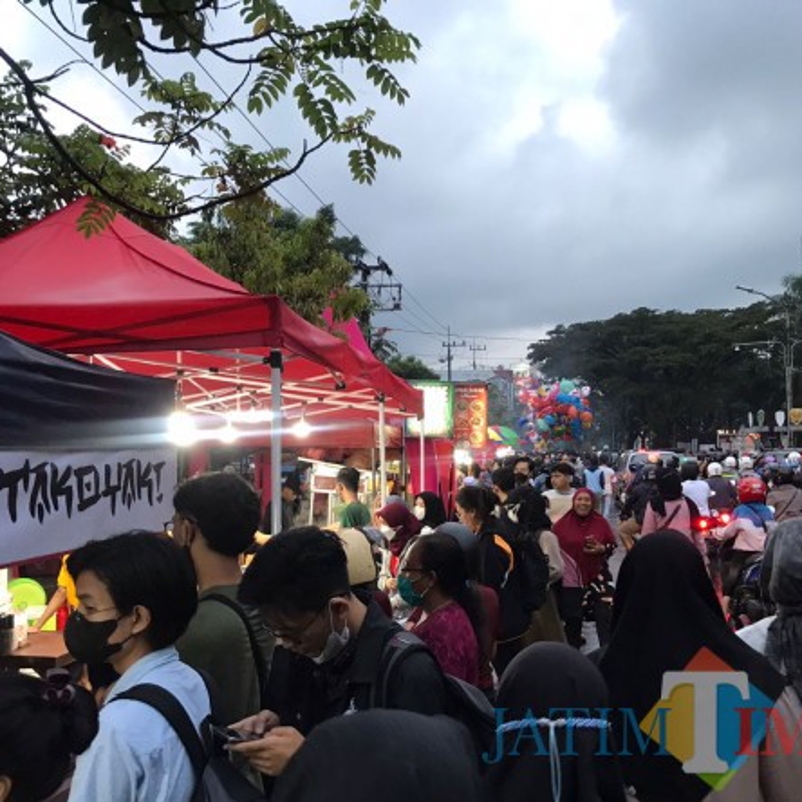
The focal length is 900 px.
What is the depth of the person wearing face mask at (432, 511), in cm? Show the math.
Opposite edges: (429, 491), (429, 531)
Actual size ≈ 34.3 cm
Size in the image = 531 − 491 = 40 px
Depth = focal length × actual size / size in the image = 900 × 34.3 / 40 = 771.7 cm
